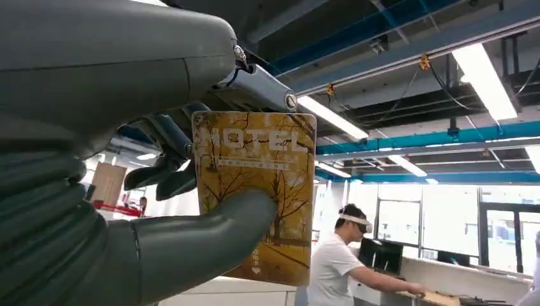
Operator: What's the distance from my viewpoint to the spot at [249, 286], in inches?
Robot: 14 inches
